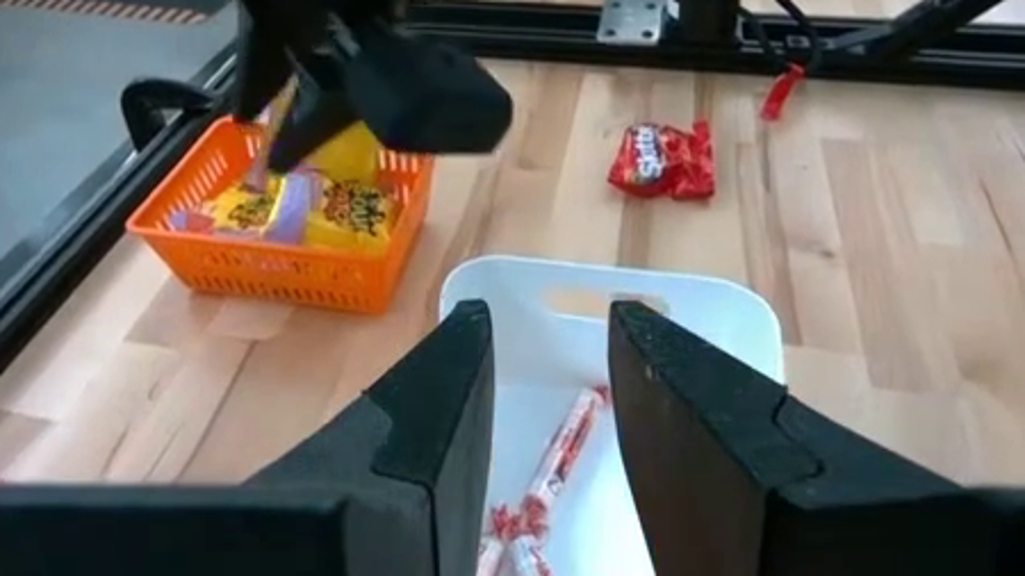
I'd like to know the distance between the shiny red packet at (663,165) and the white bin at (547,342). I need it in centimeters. roughly 17.9 centimeters
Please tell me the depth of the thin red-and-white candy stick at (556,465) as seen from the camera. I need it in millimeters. roughly 321 millimeters
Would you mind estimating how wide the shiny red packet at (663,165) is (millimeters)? roughly 62 millimeters
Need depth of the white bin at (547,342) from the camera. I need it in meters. roughly 0.347 meters
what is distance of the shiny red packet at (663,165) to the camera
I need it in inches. roughly 18.7 inches
